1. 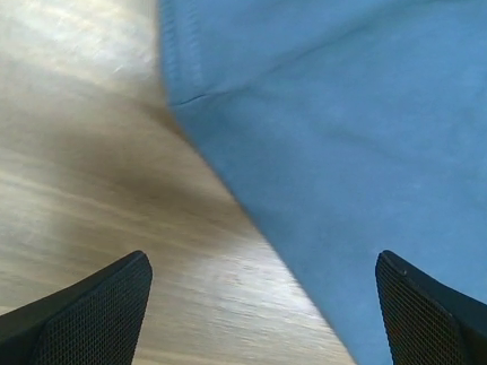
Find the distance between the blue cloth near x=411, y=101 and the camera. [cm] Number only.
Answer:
19.0
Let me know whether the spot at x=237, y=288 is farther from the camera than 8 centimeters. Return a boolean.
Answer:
True
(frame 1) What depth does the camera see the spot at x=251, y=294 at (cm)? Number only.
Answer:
18.9
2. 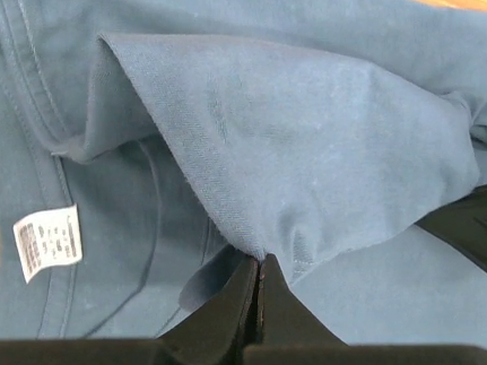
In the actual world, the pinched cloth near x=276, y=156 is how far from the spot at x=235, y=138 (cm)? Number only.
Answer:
2.4
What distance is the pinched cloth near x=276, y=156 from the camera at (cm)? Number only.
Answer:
18.8
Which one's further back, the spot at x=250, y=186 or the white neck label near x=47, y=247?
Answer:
white neck label near x=47, y=247
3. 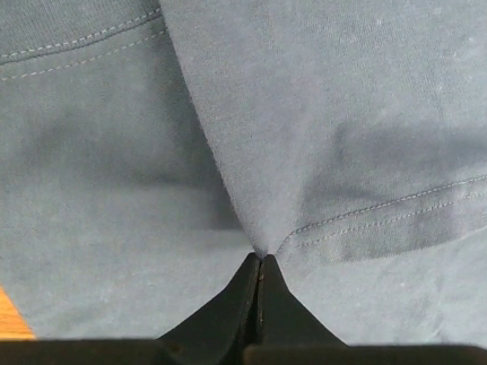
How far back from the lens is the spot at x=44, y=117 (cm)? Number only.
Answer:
14.9
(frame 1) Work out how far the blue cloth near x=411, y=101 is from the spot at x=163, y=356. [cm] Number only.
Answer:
15.3
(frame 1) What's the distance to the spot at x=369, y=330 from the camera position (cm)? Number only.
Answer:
20.8
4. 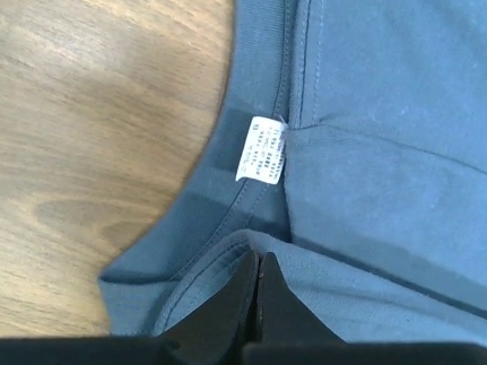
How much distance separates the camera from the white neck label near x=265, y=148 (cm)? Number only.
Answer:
18.2
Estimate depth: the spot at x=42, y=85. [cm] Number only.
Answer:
16.8
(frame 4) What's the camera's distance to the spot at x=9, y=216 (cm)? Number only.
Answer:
17.4
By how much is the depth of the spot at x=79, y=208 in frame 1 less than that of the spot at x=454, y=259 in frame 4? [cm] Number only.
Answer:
5.4
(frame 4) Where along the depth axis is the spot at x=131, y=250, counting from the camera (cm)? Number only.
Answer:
18.4
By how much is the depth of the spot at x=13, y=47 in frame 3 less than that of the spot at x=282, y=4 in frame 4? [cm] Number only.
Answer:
4.3
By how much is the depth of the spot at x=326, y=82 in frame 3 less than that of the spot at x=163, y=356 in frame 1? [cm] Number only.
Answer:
2.5
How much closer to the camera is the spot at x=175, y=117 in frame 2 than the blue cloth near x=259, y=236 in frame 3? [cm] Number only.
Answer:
2.5
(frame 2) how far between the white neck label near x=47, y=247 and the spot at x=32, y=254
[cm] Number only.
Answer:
0.7
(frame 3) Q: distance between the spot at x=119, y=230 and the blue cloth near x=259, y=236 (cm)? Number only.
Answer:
5.5
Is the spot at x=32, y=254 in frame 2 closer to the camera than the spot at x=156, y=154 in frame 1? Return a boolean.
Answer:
False
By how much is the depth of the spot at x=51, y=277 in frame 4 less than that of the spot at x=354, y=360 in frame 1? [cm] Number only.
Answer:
2.8
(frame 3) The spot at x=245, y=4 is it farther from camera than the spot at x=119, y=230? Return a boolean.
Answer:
False
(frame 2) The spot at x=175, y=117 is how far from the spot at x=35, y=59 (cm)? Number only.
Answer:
7.9
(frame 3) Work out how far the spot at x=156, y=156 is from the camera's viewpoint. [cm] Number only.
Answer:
16.4
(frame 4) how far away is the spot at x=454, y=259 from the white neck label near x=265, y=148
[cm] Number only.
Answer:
12.1
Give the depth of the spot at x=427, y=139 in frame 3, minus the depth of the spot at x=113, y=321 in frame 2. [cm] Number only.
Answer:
-4.2
